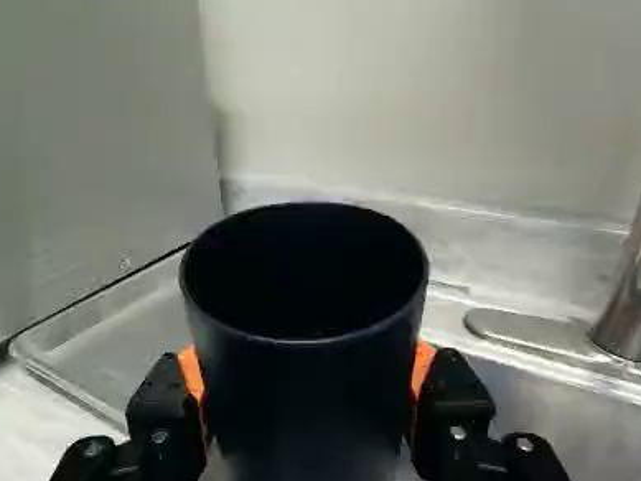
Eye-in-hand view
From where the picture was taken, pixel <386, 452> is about 0.118m away.
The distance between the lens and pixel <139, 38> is 0.397m.
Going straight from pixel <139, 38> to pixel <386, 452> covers 0.436m.
